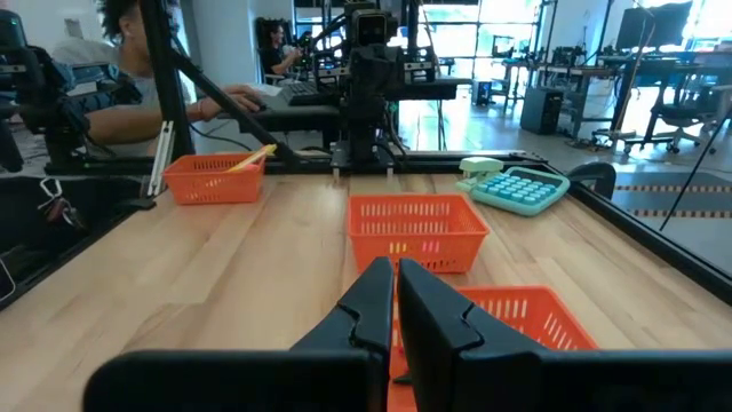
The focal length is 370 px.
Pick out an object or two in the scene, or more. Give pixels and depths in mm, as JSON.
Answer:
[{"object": "table", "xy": [252, 263], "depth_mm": 440}]

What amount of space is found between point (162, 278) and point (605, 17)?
15.374ft

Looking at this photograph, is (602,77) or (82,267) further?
(602,77)

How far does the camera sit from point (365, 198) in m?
0.482

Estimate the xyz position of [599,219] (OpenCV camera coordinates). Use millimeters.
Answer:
(354, 15, 555)

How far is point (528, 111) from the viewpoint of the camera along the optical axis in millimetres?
4275

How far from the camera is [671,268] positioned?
1.420 feet

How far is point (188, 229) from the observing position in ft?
1.707

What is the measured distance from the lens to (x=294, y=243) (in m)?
0.484

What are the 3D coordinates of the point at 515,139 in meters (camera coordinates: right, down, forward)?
(1.576, -0.731, 3.867)

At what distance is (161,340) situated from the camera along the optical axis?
1.057 ft

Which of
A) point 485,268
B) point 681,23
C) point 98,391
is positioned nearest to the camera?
point 98,391

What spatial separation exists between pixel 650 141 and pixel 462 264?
14.629ft

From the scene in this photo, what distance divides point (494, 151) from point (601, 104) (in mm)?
4059

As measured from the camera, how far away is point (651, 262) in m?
0.444

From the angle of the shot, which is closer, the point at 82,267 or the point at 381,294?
the point at 381,294

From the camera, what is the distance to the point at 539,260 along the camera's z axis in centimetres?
44.7

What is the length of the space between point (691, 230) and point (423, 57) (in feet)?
8.951
